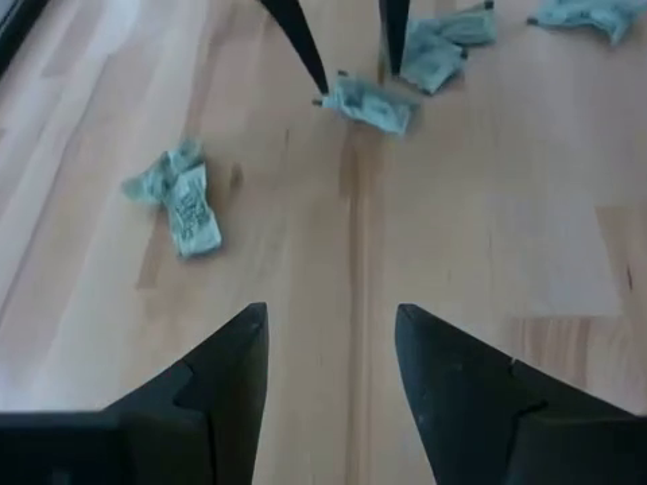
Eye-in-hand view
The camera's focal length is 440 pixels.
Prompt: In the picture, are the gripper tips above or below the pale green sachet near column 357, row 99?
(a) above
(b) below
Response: (b)

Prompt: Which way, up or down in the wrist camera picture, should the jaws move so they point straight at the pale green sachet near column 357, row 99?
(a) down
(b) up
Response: (b)

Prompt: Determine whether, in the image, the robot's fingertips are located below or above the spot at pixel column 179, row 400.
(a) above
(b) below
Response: (a)

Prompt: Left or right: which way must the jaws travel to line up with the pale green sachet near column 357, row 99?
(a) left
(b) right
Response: (b)

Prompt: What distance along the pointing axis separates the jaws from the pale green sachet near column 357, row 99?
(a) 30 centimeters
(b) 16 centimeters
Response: (b)

